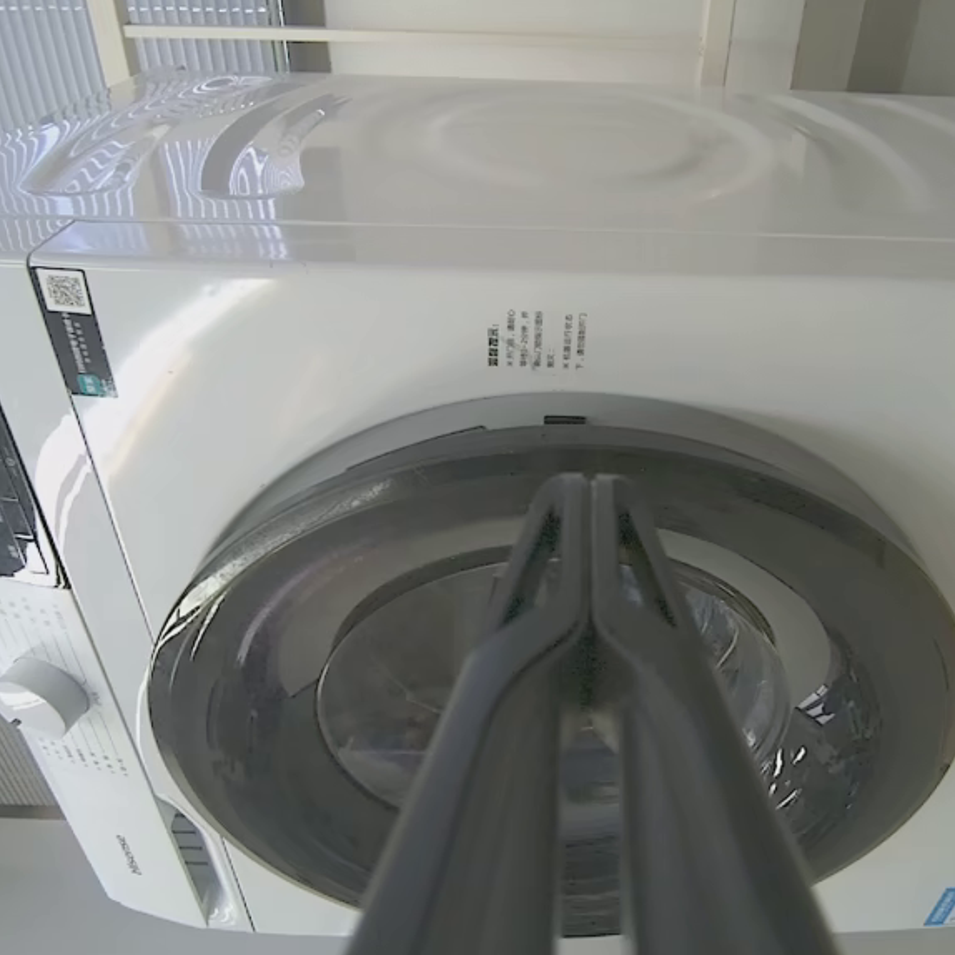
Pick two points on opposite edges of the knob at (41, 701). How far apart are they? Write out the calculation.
Physical size ≈ 4.9 cm
Edge pixels: (9, 669), (68, 728)
Apparent size = √((68 - 9)² + (728 - 669)²) = 83 px
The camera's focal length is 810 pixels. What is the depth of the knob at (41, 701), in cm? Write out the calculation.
Depth = focal length × physical size / apparent size = 810 × 4.9 / 83 = 47.8 cm
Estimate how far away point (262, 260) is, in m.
0.349
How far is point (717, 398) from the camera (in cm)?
38.0
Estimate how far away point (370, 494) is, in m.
0.358
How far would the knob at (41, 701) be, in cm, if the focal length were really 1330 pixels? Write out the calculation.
Depth = focal length × physical size / apparent size = 1330 × 4.9 / 83 = 78.5 cm
